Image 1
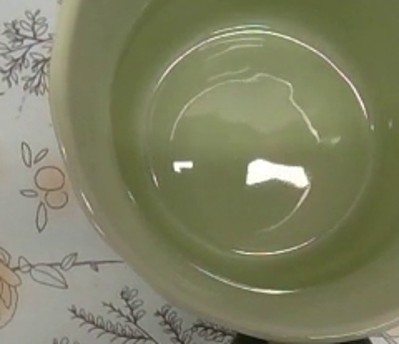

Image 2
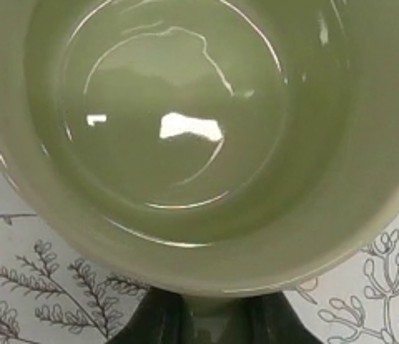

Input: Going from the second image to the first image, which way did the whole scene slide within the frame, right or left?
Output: right
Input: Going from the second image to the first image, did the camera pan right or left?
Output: left
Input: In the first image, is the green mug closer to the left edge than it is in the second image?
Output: no
